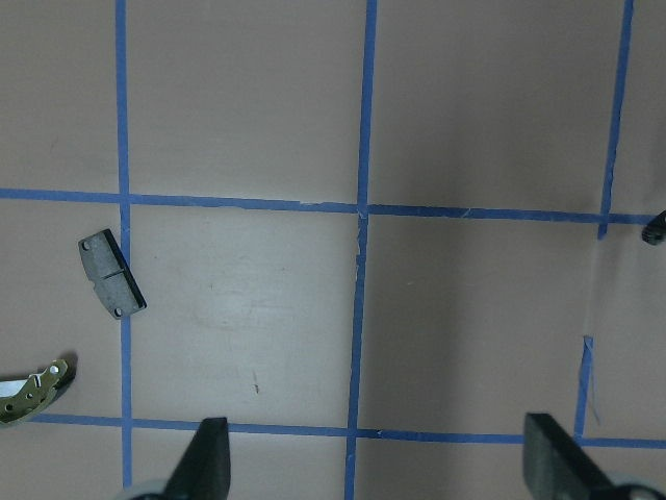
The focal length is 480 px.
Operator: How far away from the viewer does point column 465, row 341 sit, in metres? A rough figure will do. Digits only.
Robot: 0.50
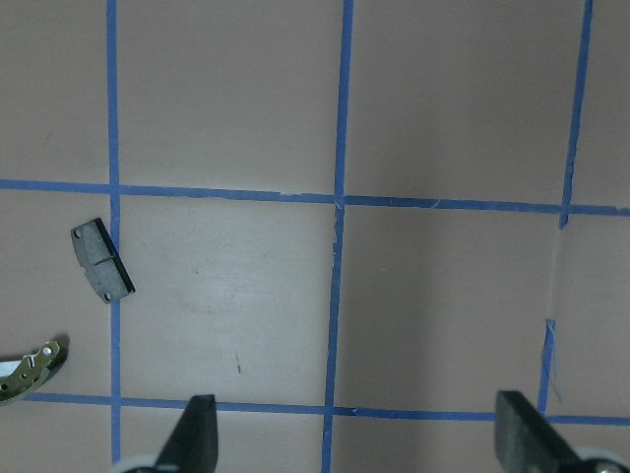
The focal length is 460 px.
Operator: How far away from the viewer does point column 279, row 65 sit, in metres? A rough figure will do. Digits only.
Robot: 0.47
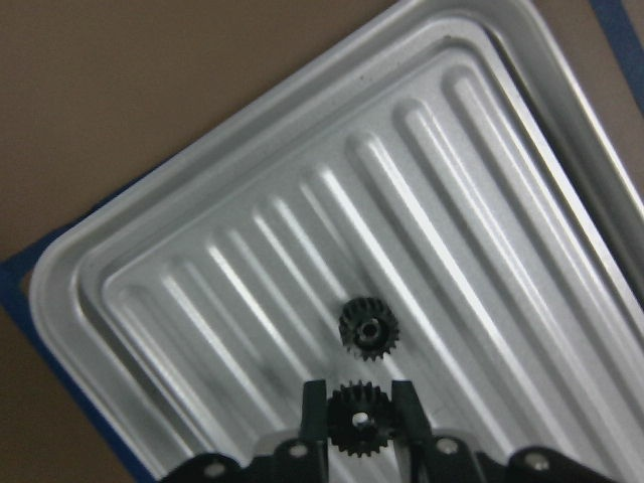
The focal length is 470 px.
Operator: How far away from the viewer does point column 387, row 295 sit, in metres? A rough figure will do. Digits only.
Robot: 0.18
